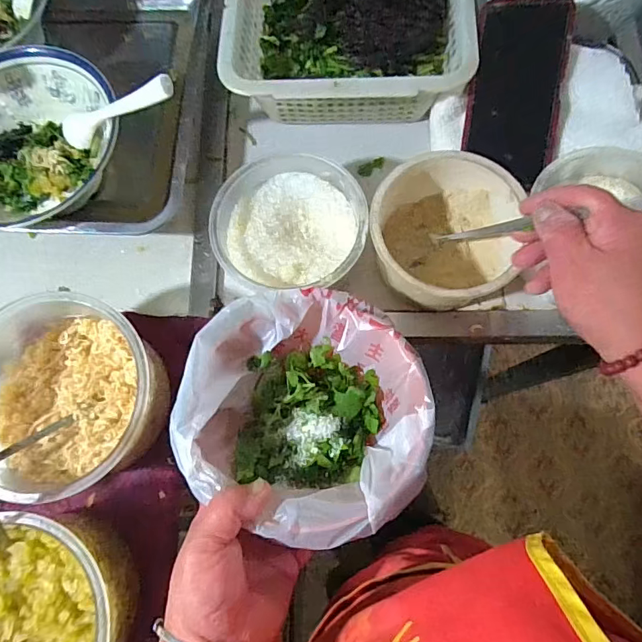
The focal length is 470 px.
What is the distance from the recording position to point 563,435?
1264mm

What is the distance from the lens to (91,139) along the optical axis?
0.472 metres

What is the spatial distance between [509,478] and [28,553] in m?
1.184

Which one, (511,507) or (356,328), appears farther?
(511,507)

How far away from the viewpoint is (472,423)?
2.648 ft

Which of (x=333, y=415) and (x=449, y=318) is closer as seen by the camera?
(x=333, y=415)

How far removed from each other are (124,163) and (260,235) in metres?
0.204

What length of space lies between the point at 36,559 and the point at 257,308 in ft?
0.831

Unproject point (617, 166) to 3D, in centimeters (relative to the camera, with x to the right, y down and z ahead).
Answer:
(26.6, -13.9, 42.2)

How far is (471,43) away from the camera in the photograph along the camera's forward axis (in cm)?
42.6

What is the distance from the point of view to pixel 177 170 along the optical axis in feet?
1.511

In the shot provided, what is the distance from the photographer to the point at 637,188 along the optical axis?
42.3 cm

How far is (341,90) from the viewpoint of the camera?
17.02 inches

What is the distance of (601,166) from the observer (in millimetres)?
429

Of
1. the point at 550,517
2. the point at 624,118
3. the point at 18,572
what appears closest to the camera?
the point at 18,572

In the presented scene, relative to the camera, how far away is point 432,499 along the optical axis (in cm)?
124.1

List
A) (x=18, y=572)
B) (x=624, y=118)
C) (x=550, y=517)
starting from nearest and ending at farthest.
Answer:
(x=18, y=572) → (x=624, y=118) → (x=550, y=517)

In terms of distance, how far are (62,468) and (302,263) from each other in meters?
0.264

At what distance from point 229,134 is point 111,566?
436 mm

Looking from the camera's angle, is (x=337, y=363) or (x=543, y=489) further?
(x=543, y=489)

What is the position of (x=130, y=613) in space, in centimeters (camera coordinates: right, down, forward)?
(-15.6, 24.1, 38.7)

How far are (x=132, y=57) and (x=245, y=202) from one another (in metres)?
0.292

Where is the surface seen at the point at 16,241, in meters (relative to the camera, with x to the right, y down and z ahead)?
(-0.319, -0.083, 0.495)
